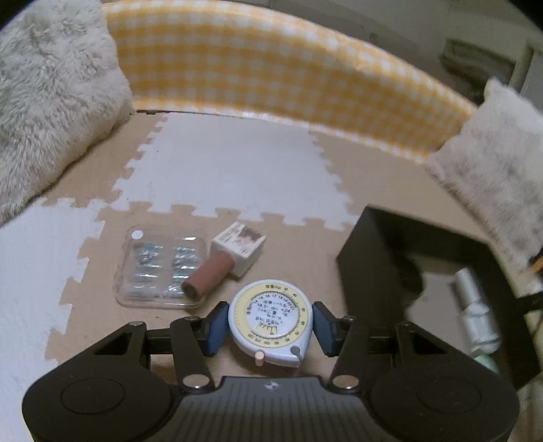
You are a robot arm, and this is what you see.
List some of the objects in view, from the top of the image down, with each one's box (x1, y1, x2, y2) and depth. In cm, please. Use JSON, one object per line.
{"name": "yellow checkered cloth", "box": [104, 0, 476, 161], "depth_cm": 33.5}
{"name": "black box", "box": [337, 207, 541, 389], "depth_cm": 16.5}
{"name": "small white box", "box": [210, 222, 266, 278], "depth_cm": 19.6}
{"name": "clear plastic case", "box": [114, 226, 207, 309], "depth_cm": 19.5}
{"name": "brown cylinder", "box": [182, 251, 235, 299], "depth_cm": 17.2}
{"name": "black round object", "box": [393, 252, 425, 308], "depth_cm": 20.9}

